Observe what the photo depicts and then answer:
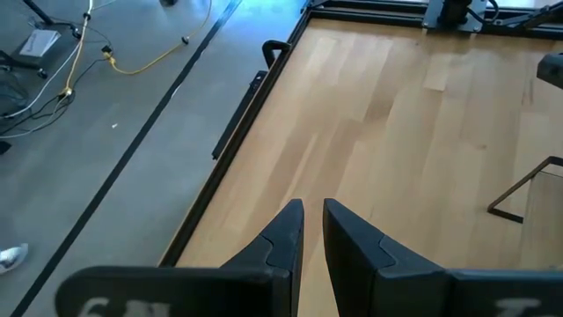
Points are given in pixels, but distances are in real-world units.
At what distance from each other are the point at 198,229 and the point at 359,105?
1.441 ft

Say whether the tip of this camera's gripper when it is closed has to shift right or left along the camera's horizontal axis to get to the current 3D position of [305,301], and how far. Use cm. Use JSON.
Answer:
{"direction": "right", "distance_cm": 2.6}

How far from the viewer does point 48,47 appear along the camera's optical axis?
2.473 m

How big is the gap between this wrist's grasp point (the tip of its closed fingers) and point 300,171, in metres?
0.485

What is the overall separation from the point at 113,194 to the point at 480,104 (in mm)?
1849

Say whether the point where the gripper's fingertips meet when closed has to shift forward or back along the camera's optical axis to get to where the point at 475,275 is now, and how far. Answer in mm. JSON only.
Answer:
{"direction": "back", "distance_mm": 75}

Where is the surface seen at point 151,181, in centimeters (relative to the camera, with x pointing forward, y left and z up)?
(168.7, 78.7, -12.2)

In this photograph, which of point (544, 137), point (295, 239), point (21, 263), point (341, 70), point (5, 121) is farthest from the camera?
point (5, 121)

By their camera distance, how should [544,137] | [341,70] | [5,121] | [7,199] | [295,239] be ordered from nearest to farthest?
1. [295,239]
2. [544,137]
3. [341,70]
4. [7,199]
5. [5,121]

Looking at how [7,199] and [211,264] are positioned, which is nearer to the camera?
[211,264]

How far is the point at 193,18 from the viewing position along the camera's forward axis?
8.272 ft

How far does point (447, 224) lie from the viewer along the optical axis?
485mm

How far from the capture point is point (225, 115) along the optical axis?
183.3 cm

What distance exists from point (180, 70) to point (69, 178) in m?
1.063

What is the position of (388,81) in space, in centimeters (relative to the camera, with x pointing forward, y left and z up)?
(65.8, -24.2, 18.5)

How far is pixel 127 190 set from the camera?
1.694 m

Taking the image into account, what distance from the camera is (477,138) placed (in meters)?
0.547

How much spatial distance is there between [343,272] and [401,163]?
0.523m

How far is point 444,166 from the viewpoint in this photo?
0.534m

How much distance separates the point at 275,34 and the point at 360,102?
1.748 m

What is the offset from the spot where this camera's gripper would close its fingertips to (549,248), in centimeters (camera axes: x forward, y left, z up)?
(20.5, -28.6, -7.8)

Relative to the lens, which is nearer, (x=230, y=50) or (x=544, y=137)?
(x=544, y=137)

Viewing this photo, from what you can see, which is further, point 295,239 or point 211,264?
point 211,264

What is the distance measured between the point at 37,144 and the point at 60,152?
10.59 inches

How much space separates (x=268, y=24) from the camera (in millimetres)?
2247

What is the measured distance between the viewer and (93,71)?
7.856 ft

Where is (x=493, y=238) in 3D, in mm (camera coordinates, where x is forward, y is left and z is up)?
(461, -343, -126)
